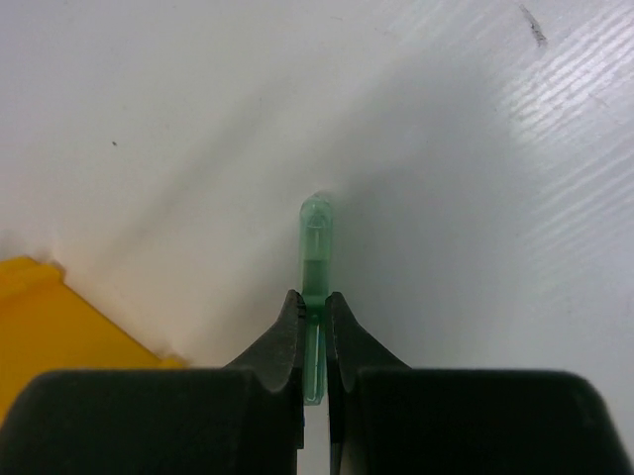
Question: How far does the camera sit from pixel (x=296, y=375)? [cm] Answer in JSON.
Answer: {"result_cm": 7.3}

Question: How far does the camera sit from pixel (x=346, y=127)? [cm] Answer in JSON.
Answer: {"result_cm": 14.6}

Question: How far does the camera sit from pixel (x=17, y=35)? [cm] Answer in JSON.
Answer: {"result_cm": 18.5}

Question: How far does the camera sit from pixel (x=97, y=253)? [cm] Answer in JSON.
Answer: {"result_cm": 20.2}

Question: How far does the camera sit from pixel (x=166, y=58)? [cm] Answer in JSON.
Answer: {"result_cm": 16.3}

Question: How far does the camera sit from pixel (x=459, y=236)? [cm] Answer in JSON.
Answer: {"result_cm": 14.2}

